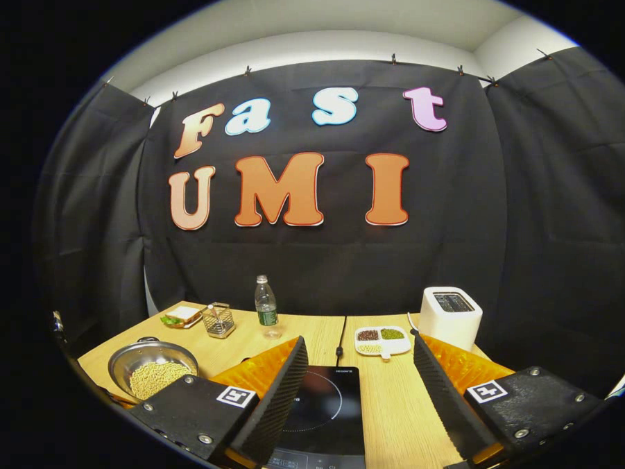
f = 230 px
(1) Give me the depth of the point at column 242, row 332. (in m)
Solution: about 0.714 m
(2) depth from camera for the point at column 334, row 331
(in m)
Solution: about 0.698 m
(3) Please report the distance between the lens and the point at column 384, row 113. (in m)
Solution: about 0.831 m
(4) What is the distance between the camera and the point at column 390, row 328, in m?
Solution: about 0.644 m
